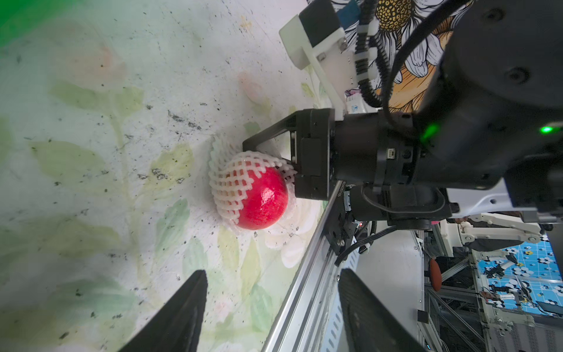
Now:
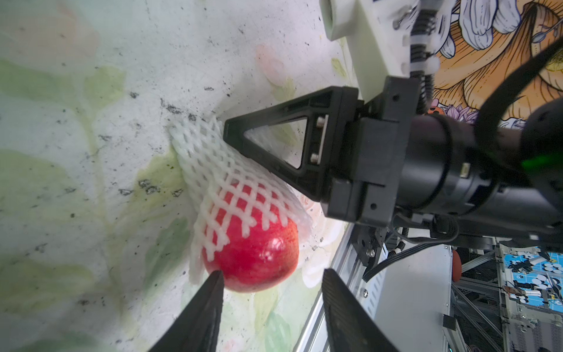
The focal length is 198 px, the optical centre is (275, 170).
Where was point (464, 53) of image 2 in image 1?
[409, 80]
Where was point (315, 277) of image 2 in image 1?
[293, 259]
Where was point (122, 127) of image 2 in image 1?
[141, 130]
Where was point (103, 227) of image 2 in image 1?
[126, 201]
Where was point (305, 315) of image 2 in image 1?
[284, 291]
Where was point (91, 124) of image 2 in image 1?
[119, 126]
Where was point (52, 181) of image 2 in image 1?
[93, 165]
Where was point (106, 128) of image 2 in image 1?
[130, 130]
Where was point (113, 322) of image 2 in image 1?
[132, 273]
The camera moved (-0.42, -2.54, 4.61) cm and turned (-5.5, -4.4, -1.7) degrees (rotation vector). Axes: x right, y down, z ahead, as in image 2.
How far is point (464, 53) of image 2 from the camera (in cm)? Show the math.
In image 1: (409, 80)
Lens distortion: small, but non-square pixels can throw off triangulation
Depth ≈ 39.3 cm
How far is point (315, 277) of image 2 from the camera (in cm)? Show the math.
In image 1: (293, 259)
Lens distortion: small, but non-square pixels can throw off triangulation
Depth ≈ 21.6 cm
